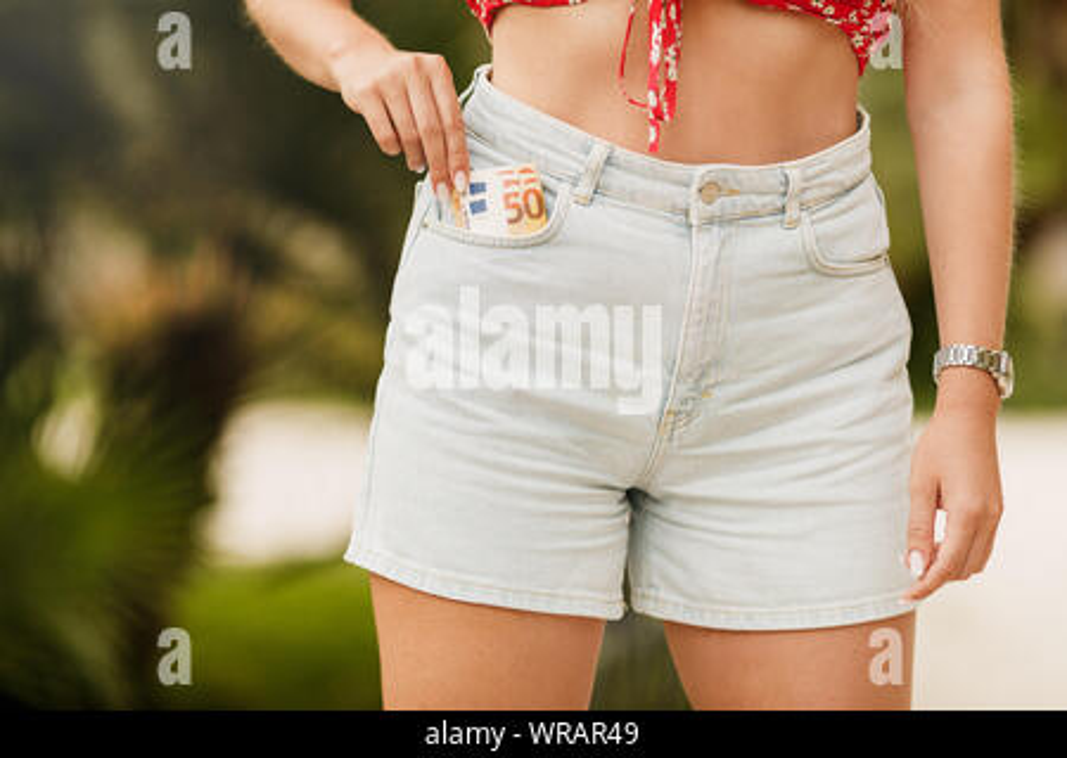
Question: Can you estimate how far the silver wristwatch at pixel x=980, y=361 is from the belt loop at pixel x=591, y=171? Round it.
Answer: approx. 0.3 m

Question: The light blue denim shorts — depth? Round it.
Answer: approx. 1.4 m

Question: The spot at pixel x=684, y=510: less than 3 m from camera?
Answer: yes

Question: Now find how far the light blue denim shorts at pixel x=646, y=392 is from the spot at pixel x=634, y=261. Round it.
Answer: approx. 0.1 m

